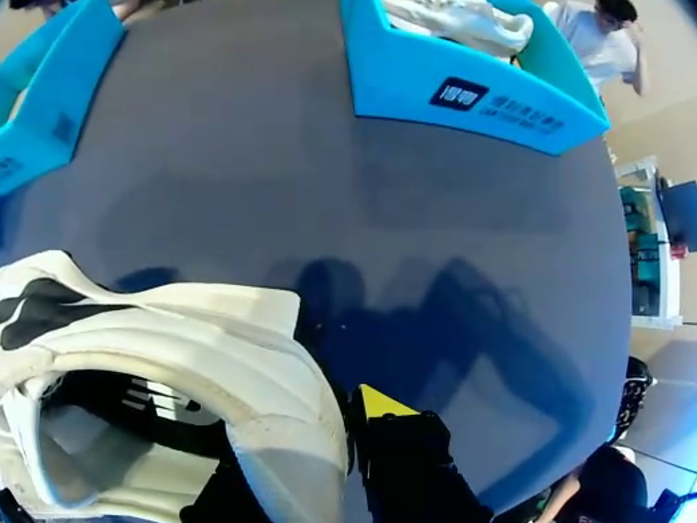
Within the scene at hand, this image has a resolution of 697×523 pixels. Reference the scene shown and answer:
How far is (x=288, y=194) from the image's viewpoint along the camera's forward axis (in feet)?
0.94

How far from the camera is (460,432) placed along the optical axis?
29.8 cm

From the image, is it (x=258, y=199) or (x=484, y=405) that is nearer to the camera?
(x=258, y=199)

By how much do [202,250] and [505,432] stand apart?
46.7cm

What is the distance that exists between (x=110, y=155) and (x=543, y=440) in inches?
31.24

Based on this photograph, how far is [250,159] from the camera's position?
284 mm

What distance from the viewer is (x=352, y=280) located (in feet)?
0.96

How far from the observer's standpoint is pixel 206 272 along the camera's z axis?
265mm

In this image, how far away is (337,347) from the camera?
0.926 ft

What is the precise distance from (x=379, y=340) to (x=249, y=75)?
365 mm

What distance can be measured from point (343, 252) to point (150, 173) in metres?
0.25

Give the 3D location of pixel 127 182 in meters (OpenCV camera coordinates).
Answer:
(-0.263, -0.102, 0.254)

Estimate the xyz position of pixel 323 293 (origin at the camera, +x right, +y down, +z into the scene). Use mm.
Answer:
(-26, 33, 285)

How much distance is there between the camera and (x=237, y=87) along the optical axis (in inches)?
11.38

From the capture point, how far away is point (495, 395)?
0.31 m

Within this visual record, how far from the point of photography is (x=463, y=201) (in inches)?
12.85

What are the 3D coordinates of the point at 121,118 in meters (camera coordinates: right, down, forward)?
(-0.307, -0.207, 0.255)

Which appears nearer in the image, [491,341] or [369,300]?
[369,300]

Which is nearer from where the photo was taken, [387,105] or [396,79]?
[396,79]

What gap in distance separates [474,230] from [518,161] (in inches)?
6.25

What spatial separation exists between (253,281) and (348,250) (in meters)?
0.10
